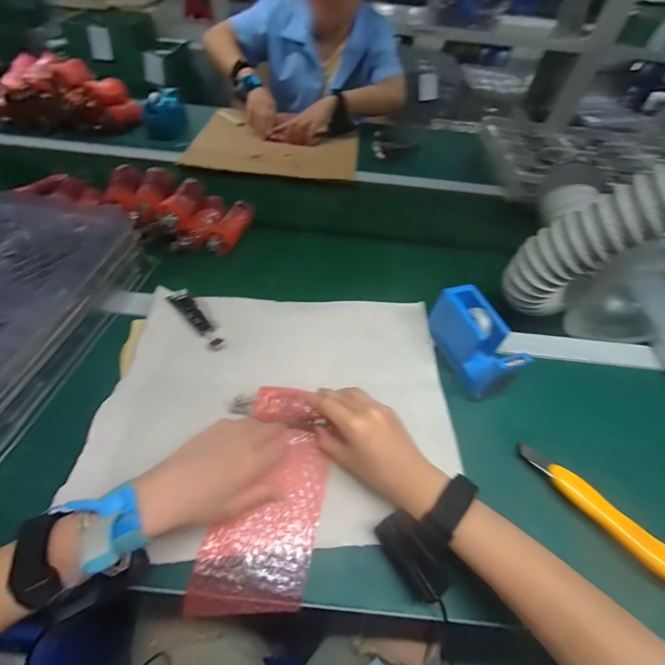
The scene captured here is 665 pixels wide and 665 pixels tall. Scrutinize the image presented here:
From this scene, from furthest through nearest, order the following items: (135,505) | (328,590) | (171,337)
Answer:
(171,337)
(328,590)
(135,505)

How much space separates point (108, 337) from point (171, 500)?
30.5 cm

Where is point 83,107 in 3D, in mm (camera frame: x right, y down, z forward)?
(-575, -519, 791)

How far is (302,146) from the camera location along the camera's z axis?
32.50 inches

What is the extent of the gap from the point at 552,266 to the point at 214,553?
1.508ft

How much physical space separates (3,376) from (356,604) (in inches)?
16.08

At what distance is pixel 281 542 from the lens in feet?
1.04

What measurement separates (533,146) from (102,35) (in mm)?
2356

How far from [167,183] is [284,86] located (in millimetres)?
635

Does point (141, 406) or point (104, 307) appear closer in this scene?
point (141, 406)

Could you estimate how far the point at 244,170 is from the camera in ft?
2.51

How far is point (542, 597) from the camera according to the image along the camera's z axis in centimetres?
25.3

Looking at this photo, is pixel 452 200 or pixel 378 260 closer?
pixel 378 260

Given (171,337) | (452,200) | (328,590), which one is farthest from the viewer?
(452,200)

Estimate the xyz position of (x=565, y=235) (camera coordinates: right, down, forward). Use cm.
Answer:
(25.9, -10.8, 38.2)

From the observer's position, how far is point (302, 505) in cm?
33.7

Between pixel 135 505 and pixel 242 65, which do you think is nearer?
pixel 135 505

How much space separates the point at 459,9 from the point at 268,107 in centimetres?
208.3

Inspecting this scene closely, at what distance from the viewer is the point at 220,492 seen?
27.9 cm

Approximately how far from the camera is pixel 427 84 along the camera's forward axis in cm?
216.1

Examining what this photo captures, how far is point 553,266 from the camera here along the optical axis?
1.290ft

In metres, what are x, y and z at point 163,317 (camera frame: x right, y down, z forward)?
(-0.225, -0.020, 0.455)

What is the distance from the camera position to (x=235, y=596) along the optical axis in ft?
0.97
